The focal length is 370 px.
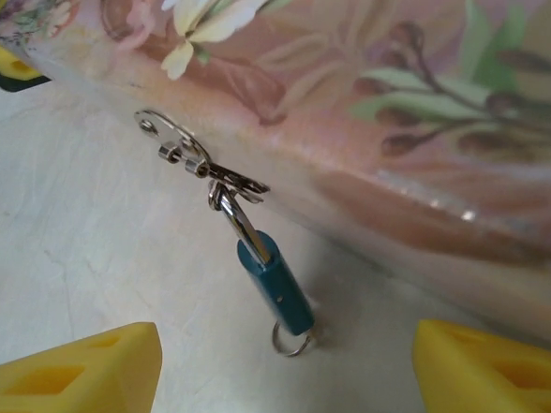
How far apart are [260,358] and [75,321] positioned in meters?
0.107

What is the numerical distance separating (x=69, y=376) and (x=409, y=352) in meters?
0.088

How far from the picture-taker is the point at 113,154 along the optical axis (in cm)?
22.3

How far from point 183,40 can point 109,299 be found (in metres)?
0.144

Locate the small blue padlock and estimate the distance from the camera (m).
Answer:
(275, 285), 0.099 m

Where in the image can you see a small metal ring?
[291,339]

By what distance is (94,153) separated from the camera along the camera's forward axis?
0.774 feet

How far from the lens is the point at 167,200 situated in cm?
18.4

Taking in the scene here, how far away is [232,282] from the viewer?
14.7cm

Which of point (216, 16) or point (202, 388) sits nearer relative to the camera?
point (216, 16)

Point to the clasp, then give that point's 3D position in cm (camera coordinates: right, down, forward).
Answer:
[230, 184], at (-1.1, -0.5, 8.8)

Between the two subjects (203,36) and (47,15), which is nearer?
(203,36)

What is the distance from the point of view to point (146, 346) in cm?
8.8

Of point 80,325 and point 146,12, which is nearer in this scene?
point 146,12

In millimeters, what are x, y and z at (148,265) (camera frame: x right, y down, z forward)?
(-59, 28, 173)

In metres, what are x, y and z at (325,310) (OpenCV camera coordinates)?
(0.017, 0.035, 0.125)

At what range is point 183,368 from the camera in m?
0.142

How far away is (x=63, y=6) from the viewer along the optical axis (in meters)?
0.109

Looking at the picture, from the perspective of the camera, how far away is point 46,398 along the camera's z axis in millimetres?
61

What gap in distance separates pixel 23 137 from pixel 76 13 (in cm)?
24.5
